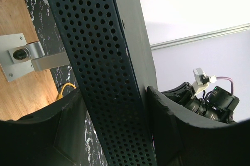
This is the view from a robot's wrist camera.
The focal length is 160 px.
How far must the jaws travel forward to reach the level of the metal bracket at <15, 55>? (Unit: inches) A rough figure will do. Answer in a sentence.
In the pointing direction, the distance still to close between the jaws and the metal bracket at <15, 55> is 6 in.

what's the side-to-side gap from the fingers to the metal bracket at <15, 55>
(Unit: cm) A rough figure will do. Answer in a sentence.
The left-right offset of the metal bracket at <15, 55> with respect to the end effector is 22 cm left.

